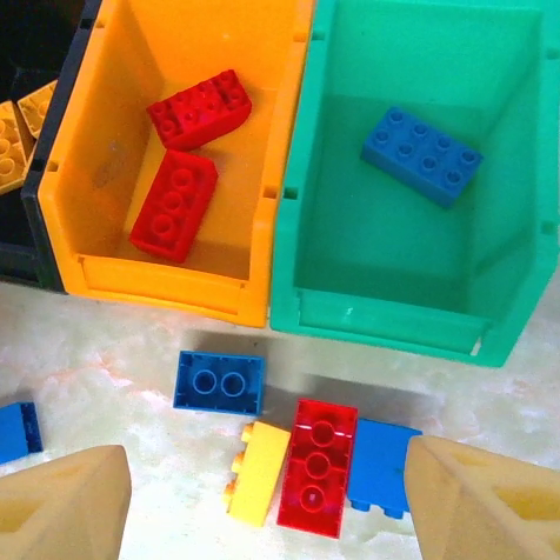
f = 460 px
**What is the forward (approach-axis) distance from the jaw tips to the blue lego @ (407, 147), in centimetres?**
21.0 cm.

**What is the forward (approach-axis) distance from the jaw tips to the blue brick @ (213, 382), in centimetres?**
14.2 cm.

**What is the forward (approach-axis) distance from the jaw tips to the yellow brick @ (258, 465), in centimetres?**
10.1 cm.

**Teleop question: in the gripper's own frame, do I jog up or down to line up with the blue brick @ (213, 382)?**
Down.

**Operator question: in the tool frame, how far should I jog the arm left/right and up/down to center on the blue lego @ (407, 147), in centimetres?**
8.7 cm to the right, then 3.2 cm up.

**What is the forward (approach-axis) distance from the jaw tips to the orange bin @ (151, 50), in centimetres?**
26.5 cm.

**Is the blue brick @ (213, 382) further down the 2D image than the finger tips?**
No.

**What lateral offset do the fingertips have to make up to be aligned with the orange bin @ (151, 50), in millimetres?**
71 mm to the left.

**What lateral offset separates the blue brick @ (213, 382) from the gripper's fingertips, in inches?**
1.1 in to the left.

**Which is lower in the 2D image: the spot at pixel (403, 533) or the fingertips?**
The spot at pixel (403, 533).

